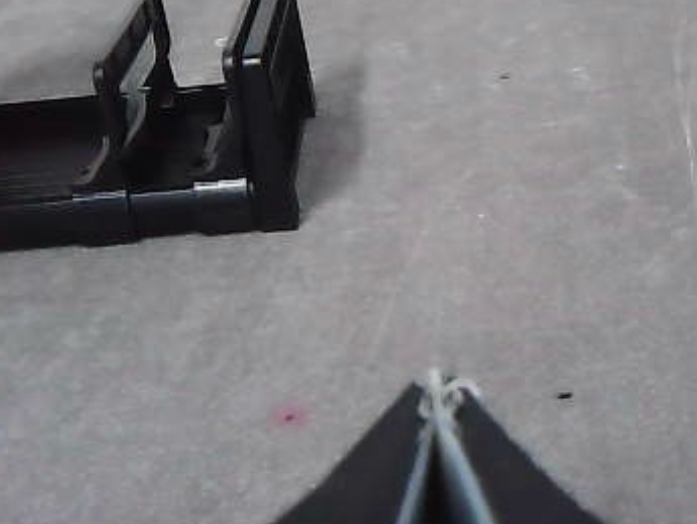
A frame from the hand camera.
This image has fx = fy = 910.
Tell me the depth offset from the spot at x=574, y=334 to the spot at x=401, y=233. Reply in plain English.
Answer:
Around 6.7 centimetres deeper.
Compute the depth of the spot at x=3, y=160 in camera coordinates. Reply in plain English.
Answer:
46.4 centimetres or so.
I want to know how far the spot at x=619, y=249 is from the camera. Reply in plain English.
Answer:
Looks like 34.7 centimetres.
The spot at x=172, y=120 or the spot at x=526, y=482, which one's closer? Reply in plain English.
Answer:
The closer one is the spot at x=526, y=482.
Give me the depth of the spot at x=102, y=251. Reply in plain English.
Answer:
About 39.8 centimetres.
